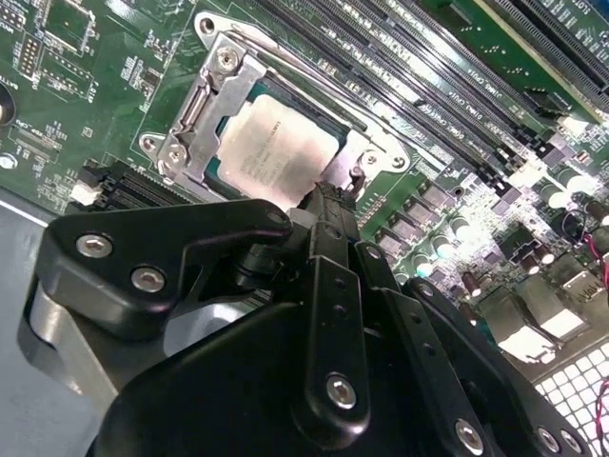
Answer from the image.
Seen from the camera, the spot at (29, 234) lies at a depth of 7 inches.
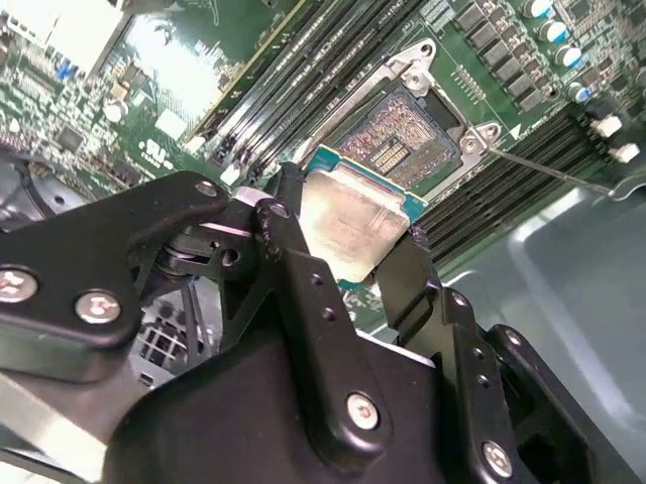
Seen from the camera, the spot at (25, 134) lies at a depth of 8 inches.
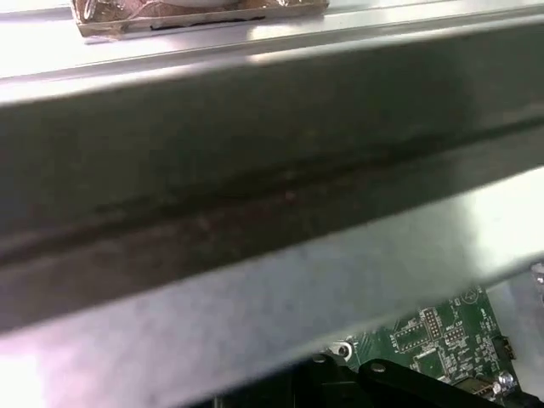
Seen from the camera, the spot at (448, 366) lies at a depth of 7 inches.
